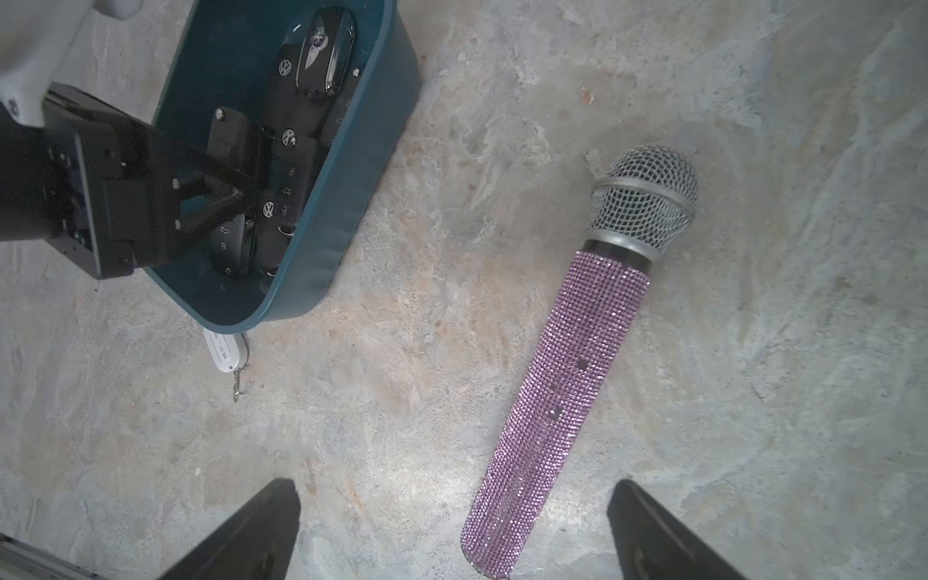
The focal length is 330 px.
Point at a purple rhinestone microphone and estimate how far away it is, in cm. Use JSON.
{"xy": [645, 192], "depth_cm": 15.4}
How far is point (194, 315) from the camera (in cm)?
23.5
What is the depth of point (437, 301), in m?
0.242
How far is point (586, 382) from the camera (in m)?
0.173
